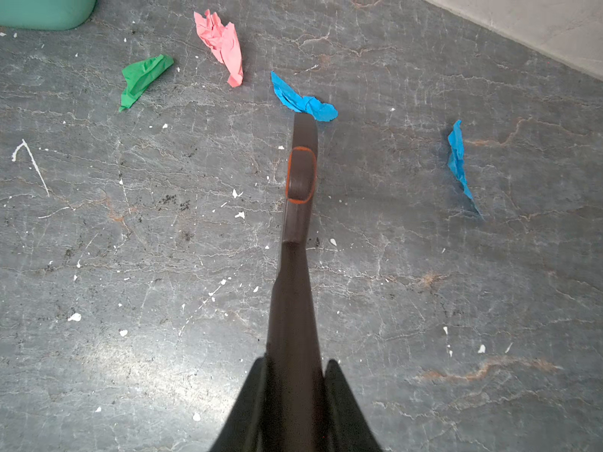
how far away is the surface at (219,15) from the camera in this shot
About 0.320 m from the camera.
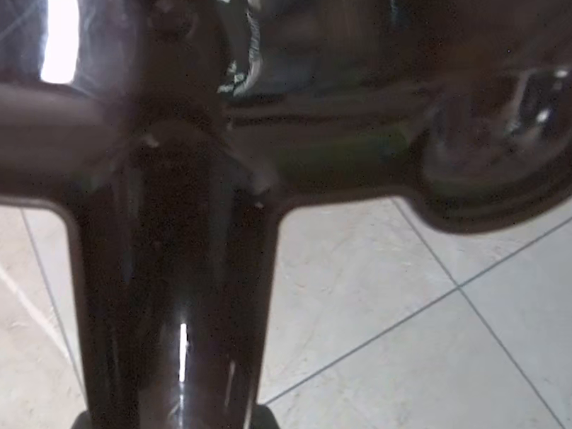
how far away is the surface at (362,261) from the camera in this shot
About 0.365 m from the camera.
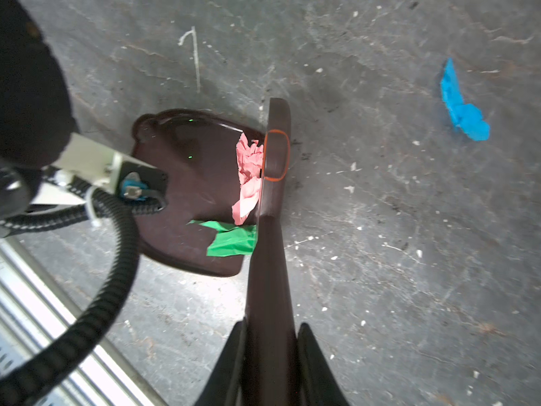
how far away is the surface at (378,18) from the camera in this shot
About 0.257 m from the camera.
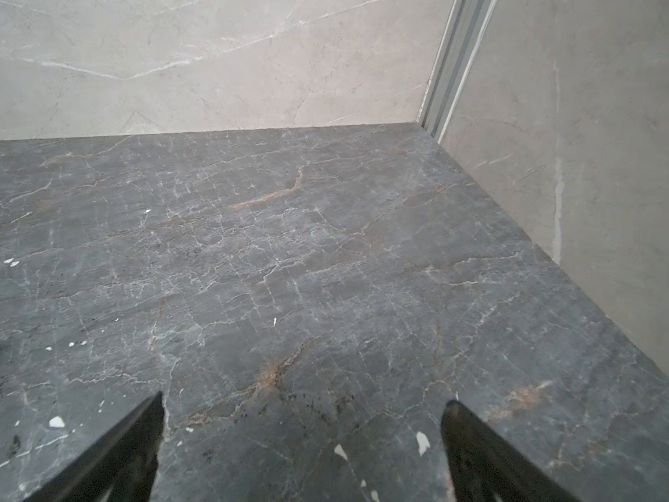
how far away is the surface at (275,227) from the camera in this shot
About 0.266 m from the camera.
